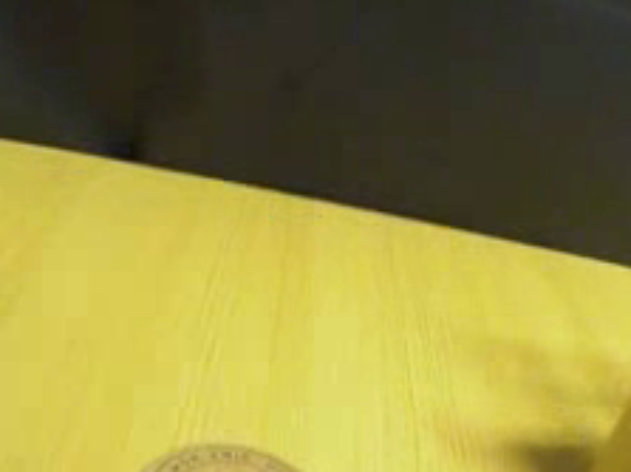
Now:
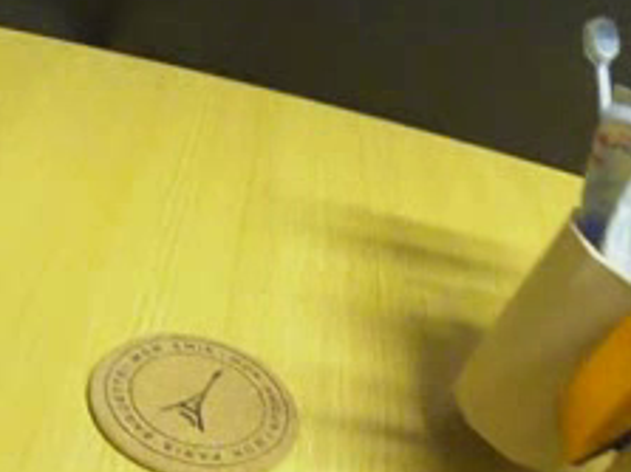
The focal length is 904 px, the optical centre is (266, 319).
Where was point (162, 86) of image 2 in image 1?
[194, 195]
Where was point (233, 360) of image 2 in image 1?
[269, 466]
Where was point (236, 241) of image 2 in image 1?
[270, 347]
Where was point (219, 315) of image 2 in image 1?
[255, 423]
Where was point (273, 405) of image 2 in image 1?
out of view
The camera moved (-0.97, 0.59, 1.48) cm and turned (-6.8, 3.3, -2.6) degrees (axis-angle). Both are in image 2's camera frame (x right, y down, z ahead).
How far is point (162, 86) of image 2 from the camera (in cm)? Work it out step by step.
Match in image 1: (194, 195)
Lens distortion: too large to triangulate
Depth ≈ 63.2 cm
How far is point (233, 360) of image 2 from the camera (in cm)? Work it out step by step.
Match in image 1: (269, 466)
Lens distortion: too large to triangulate
Depth ≈ 40.9 cm
